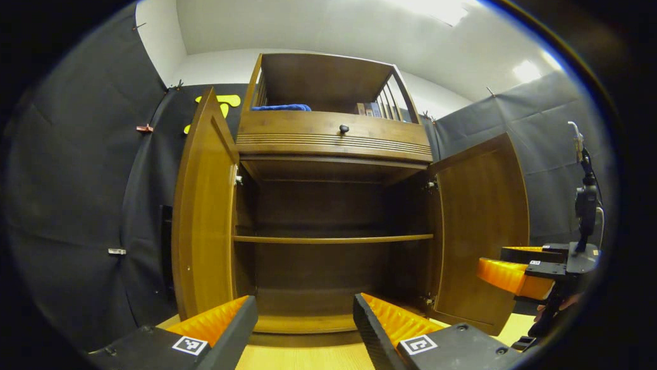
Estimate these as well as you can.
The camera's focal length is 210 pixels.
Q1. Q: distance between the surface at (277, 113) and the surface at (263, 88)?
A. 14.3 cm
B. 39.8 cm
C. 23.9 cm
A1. B. 39.8 cm

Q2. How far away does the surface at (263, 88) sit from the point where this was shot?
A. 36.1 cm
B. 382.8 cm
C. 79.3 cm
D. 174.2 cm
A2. C. 79.3 cm

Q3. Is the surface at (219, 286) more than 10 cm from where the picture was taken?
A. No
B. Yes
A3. B. Yes

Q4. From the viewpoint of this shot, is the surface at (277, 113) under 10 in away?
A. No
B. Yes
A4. A. No

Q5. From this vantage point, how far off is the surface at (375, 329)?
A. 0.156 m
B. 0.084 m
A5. B. 0.084 m

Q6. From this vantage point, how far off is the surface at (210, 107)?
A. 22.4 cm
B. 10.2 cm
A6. A. 22.4 cm

